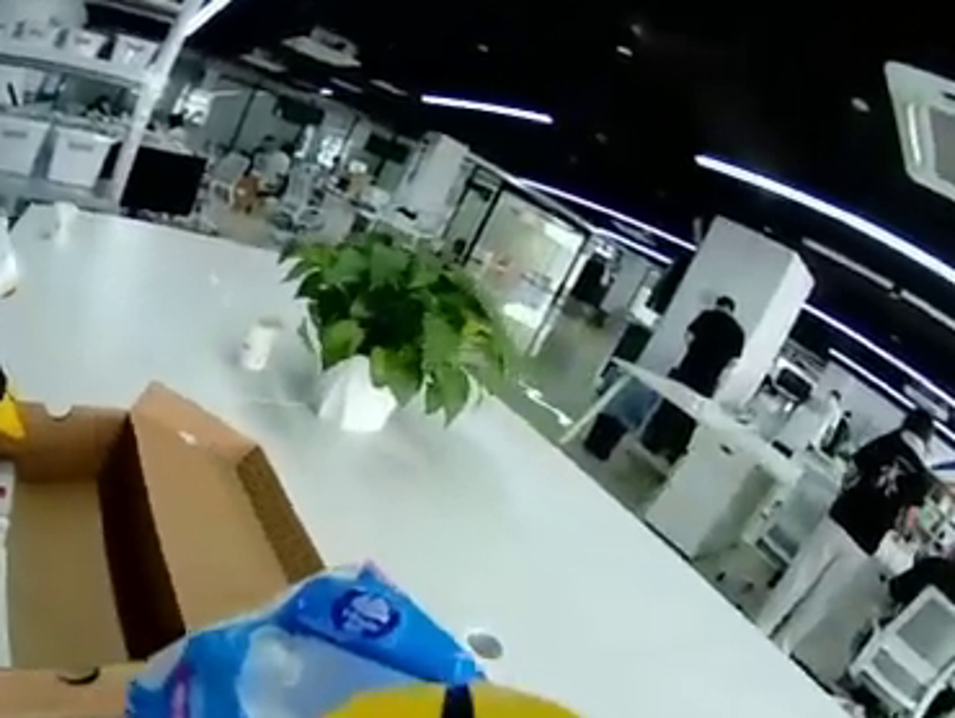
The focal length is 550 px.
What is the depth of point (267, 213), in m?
5.66
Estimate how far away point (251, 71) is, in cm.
513.8
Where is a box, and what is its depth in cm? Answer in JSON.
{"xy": [156, 530], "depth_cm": 35.5}
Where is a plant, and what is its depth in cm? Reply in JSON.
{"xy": [391, 303], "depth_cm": 74.0}
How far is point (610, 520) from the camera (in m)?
1.01
